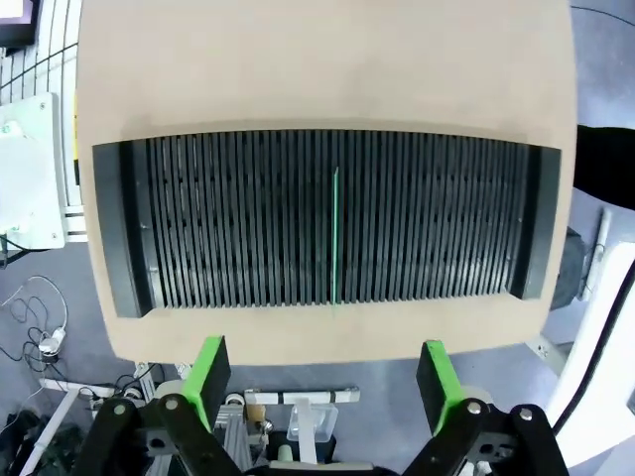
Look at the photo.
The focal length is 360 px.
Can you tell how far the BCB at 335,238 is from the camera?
It's 0.352 meters away.
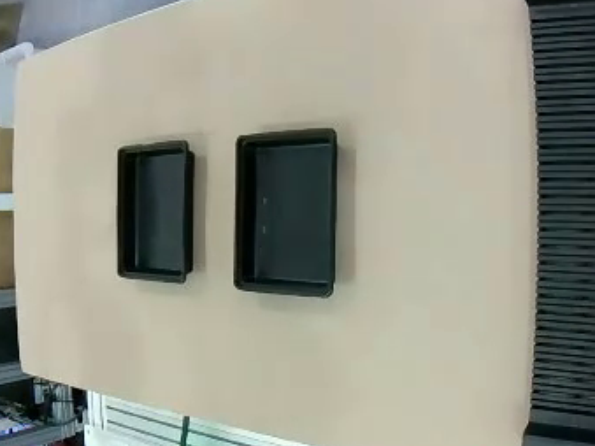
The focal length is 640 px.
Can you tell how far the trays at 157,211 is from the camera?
It's 0.887 meters away.
